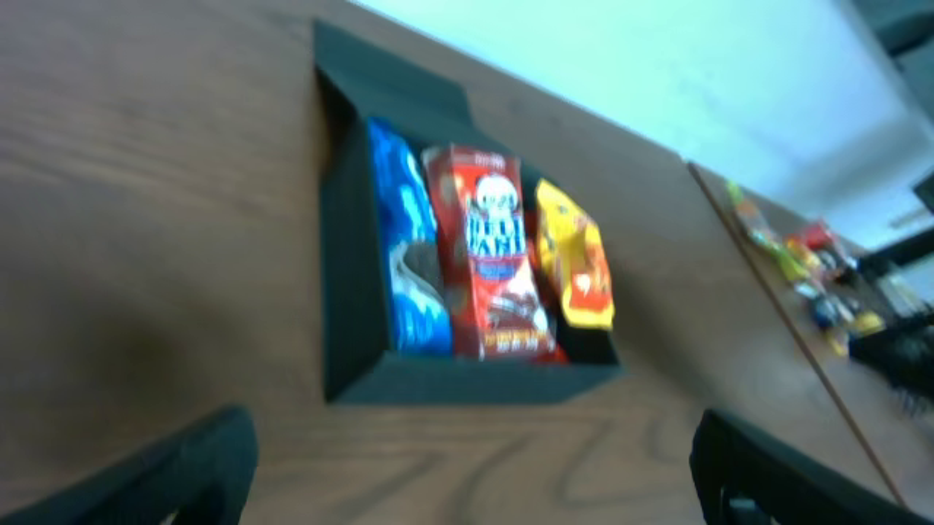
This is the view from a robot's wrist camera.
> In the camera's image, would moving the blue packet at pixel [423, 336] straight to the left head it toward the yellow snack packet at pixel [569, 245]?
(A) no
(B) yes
A
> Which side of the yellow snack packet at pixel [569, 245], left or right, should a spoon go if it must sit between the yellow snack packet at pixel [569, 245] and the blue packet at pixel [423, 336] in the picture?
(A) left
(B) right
A
